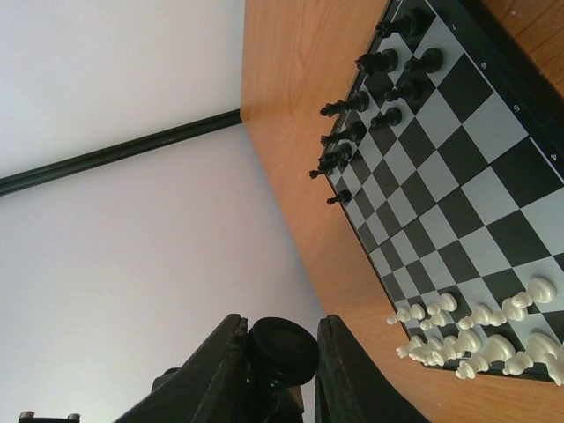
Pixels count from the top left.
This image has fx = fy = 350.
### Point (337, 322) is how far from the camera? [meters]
0.082 m

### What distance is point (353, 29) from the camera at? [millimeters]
326 mm

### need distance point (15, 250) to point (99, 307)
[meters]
0.235 m

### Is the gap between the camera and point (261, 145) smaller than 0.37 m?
nope

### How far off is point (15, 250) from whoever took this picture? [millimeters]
771 mm

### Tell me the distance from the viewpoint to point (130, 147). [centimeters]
86.4 cm

